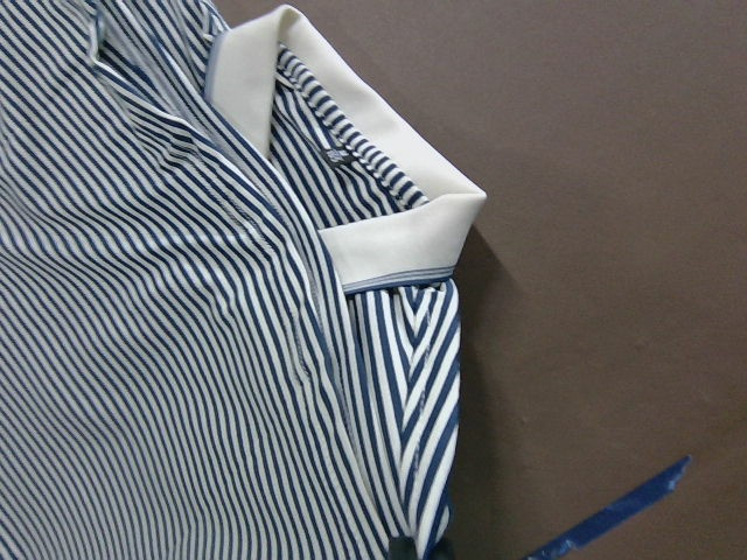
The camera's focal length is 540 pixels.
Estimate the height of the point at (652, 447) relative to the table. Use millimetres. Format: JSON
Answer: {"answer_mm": 0}
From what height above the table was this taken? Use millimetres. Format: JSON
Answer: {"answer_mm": 284}
